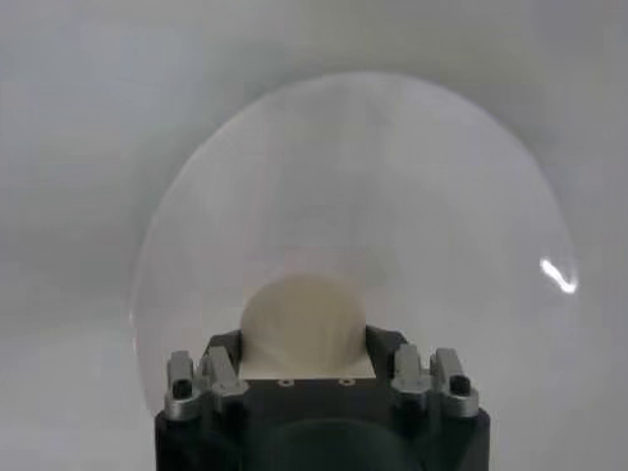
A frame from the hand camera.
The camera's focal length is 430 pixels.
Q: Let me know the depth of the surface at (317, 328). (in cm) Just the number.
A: 22.8
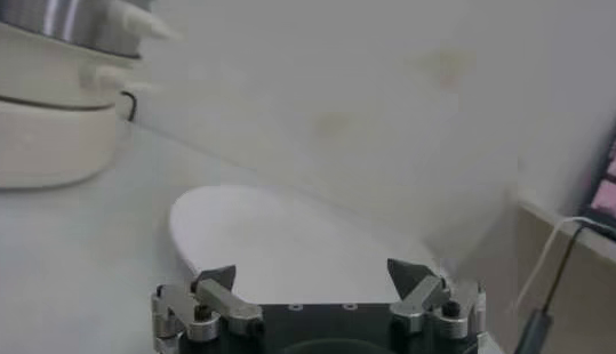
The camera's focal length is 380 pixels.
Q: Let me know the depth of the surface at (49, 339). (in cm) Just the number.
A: 22.0
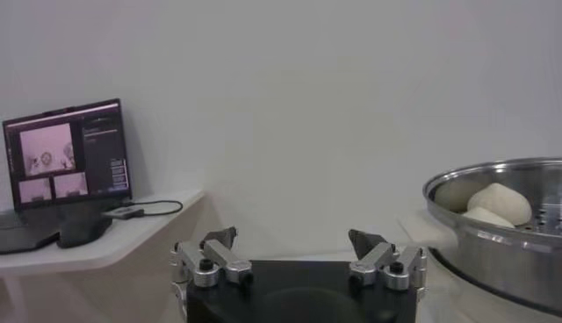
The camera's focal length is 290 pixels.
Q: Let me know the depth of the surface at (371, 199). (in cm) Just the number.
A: 68.6
